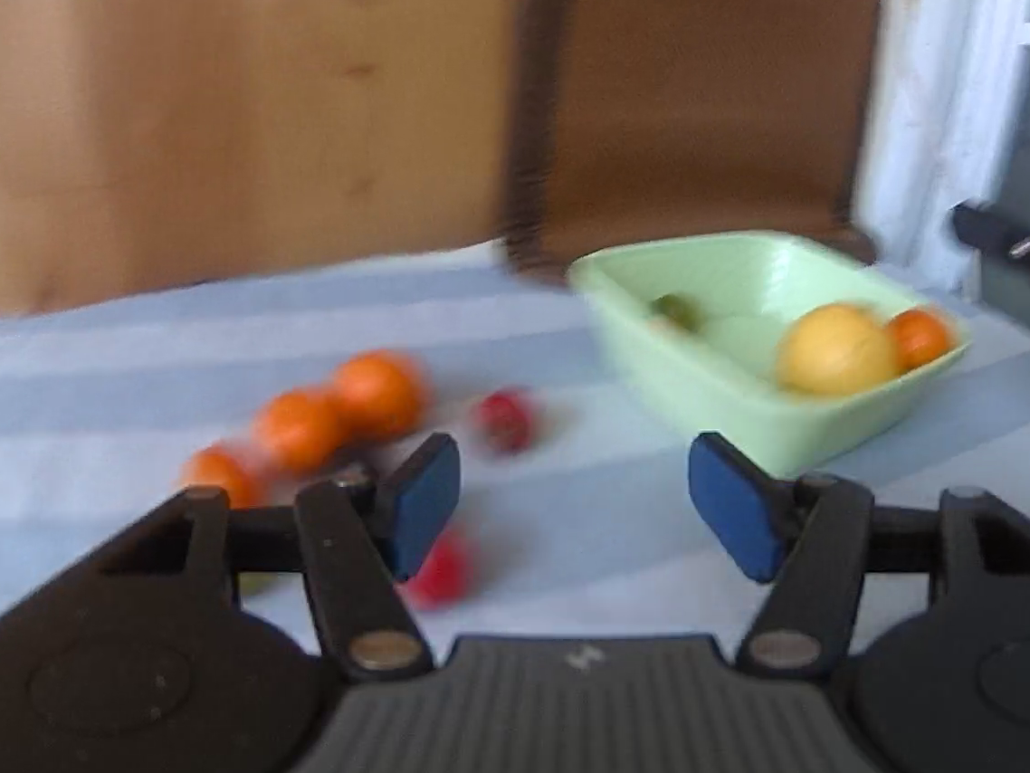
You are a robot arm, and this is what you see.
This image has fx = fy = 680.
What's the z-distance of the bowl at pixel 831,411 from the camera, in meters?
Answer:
0.249 meters.
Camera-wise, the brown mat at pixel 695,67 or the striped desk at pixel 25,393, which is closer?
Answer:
The striped desk.
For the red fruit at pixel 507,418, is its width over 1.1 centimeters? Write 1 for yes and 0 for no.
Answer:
1
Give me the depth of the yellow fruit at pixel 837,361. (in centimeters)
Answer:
30.3 centimeters.
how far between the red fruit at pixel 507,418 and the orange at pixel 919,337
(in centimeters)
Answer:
21.5 centimeters.
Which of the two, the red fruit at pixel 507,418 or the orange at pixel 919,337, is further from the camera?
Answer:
The orange.
